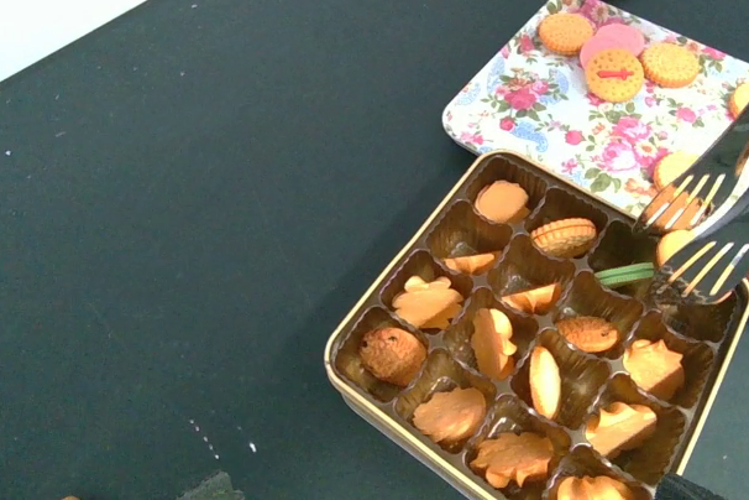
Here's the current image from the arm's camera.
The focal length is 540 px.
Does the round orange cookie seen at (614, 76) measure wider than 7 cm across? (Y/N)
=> N.
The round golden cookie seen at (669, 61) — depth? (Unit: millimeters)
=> 455 mm.
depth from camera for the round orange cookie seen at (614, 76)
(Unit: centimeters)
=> 44.3 cm.
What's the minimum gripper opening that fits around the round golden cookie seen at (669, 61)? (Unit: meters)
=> 0.049 m.
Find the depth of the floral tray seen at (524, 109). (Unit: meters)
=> 0.442 m.
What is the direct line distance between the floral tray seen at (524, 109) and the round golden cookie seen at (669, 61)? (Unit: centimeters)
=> 13.4 cm.
